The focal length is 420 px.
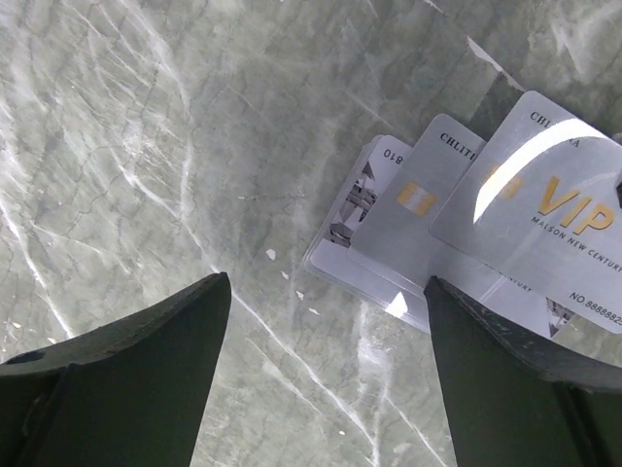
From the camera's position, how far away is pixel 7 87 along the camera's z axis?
15.3cm

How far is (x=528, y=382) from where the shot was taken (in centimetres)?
6.6

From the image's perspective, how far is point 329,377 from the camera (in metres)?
0.183

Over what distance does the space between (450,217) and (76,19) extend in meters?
0.138

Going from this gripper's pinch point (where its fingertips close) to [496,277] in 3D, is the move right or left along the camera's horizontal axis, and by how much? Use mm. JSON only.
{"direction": "right", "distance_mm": 60}

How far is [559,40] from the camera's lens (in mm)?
123

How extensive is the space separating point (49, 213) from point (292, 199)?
9.6 cm

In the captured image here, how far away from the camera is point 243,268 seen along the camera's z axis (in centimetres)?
16.8

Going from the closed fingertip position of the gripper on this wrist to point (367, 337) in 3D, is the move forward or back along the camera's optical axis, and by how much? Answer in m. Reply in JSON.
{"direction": "forward", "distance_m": 0.024}

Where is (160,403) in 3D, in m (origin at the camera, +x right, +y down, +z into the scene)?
(-0.034, 0.038, 0.097)

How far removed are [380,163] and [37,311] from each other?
0.161 metres

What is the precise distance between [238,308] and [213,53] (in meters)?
0.097

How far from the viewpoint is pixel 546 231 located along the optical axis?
5.29 inches

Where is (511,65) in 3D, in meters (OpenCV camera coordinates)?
(0.064, -0.053, 0.128)

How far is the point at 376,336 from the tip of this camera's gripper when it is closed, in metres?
0.039

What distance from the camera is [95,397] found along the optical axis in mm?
73

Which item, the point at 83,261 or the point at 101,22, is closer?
the point at 101,22

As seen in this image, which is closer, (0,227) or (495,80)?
(495,80)

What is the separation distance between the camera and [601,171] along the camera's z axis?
12.4cm

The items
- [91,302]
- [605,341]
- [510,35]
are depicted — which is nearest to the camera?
[510,35]

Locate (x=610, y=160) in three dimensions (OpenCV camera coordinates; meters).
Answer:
(0.093, -0.023, 0.122)

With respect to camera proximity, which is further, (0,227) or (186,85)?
(0,227)

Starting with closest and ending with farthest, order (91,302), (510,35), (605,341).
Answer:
(510,35) → (605,341) → (91,302)

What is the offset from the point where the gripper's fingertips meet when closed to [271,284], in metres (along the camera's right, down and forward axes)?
(-0.022, 0.002, 0.020)

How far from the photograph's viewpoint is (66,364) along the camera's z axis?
7.2cm

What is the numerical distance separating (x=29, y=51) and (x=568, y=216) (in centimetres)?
18.7
